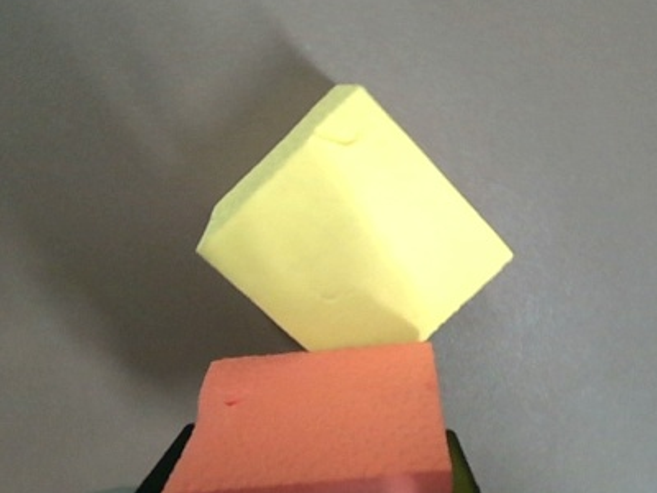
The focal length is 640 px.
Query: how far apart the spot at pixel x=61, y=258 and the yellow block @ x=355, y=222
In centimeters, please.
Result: Approx. 11.4 cm.
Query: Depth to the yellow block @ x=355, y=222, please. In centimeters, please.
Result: Approx. 16.3 cm.
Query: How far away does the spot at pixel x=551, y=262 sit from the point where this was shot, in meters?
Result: Approx. 0.236 m.
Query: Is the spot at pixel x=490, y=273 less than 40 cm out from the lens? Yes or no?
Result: Yes.
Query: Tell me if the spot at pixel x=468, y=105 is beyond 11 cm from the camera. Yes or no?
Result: Yes.
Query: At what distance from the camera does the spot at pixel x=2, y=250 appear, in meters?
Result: Approx. 0.218 m.
